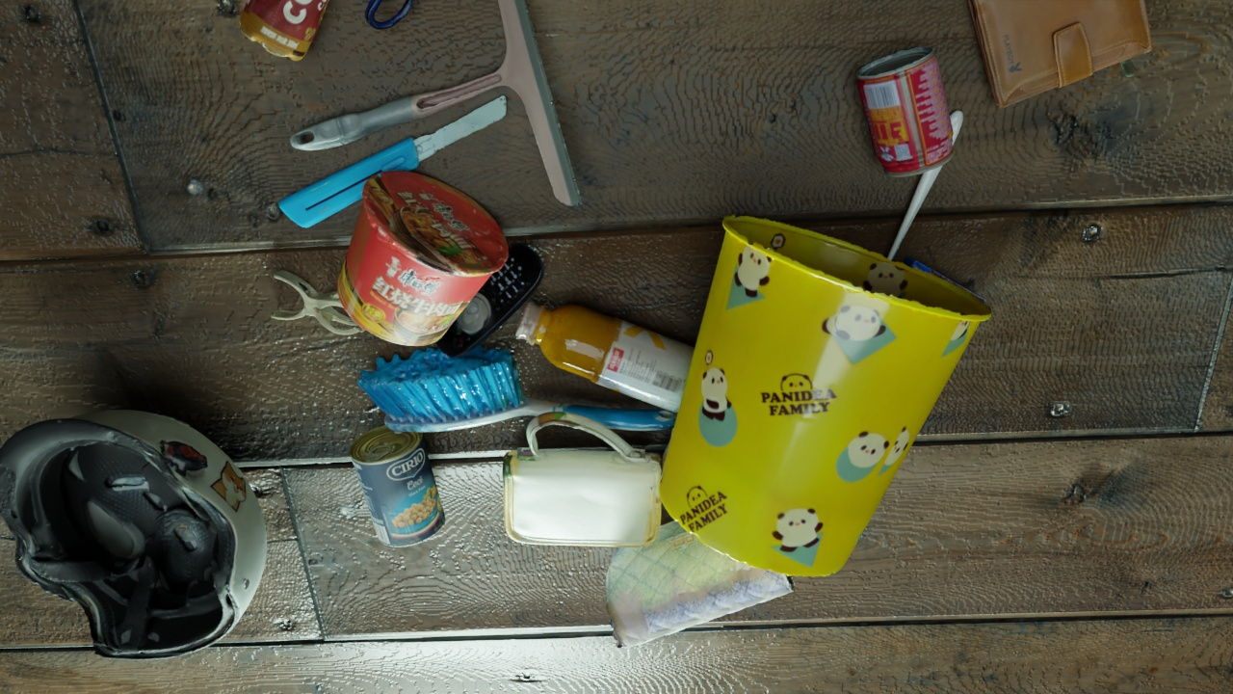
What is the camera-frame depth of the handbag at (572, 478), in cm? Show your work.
Edges: (502, 479), (660, 479)
Real span across the view ≈ 16.2 cm
Apparent span = 660 - 502 = 158 px
Focal length ≈ 880 px
Depth = focal length * real span / apparent span = 880 * 16.2 / 158 = 90.2 cm
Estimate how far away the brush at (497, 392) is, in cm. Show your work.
Edges: (384, 412), (674, 414)
Real span across the view ≈ 29.2 cm
Apparent span = sqrt((674 - 384)^2 + (414 - 412)^2) = 290 px
Depth = focal length * real span / apparent span = 880 * 29.2 / 290 = 88.6 cm
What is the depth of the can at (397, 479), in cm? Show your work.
Edges: (382, 426), (416, 544)
Real span across the view ≈ 12.9 cm
Apparent span = sqrt((416 - 382)^2 + (544 - 426)^2) = 123 px
Depth = focal length * real span / apparent span = 880 * 12.9 / 123 = 92.3 cm
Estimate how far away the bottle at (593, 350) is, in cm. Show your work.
Edges: (519, 320), (685, 382)
Real span across the view ≈ 17.3 cm
Apparent span = sqrt((685 - 519)^2 + (382 - 320)^2) = 177 px
Depth = focal length * real span / apparent span = 880 * 17.3 / 177 = 86.0 cm
